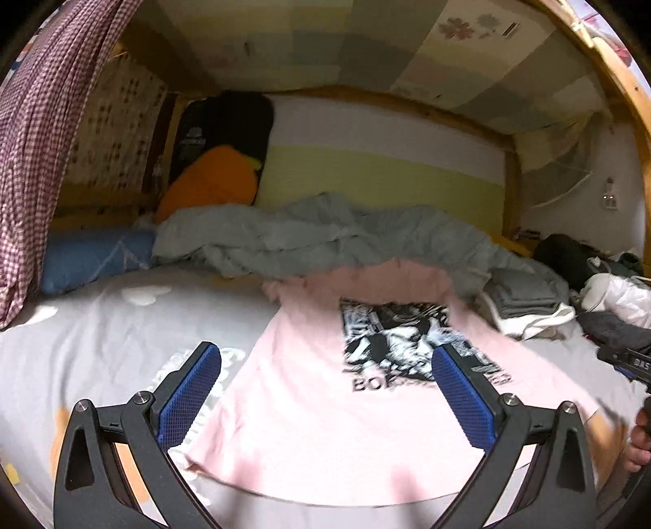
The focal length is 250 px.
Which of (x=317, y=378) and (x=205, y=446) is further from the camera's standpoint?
(x=317, y=378)

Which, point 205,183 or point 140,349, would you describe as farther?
point 205,183

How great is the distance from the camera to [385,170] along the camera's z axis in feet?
3.856

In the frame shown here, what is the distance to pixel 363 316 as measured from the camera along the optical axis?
500 millimetres

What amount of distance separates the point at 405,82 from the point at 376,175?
0.502 m

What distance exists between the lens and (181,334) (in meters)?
0.307

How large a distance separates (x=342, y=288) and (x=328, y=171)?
753 mm

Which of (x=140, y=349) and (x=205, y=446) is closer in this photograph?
(x=205, y=446)

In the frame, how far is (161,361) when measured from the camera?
0.234 m

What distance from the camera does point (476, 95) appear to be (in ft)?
2.356

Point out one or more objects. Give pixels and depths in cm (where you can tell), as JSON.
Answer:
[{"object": "bed", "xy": [102, 346]}, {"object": "pink T-shirt", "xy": [326, 407], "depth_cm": 21.5}]

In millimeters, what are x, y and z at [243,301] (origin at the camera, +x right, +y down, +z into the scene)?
(-164, 61, 492)

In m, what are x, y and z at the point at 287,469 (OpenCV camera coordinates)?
(-0.027, 0.145, 0.140)

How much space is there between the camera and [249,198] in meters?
1.074

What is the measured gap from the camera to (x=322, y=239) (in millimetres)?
795

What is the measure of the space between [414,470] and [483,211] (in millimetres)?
1498

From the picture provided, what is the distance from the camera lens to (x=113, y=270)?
458mm

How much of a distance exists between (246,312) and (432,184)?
3.875ft
